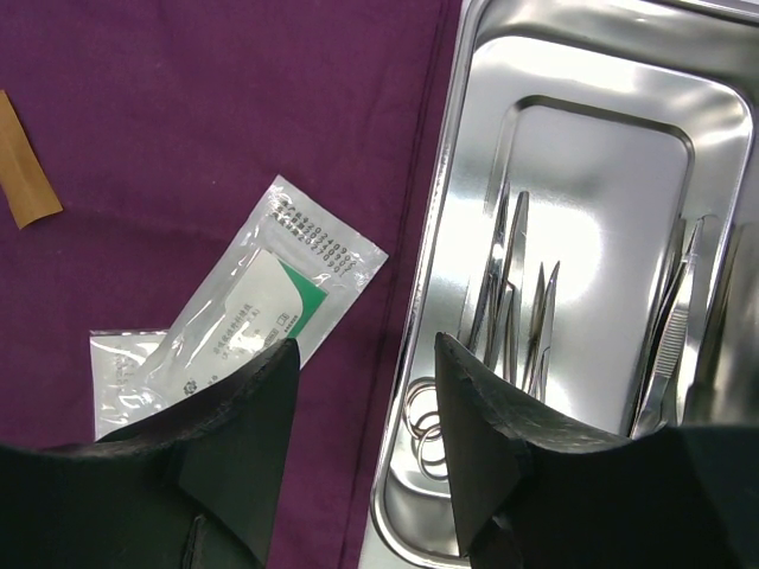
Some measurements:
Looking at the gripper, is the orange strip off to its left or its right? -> Left.
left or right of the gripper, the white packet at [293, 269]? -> Left.
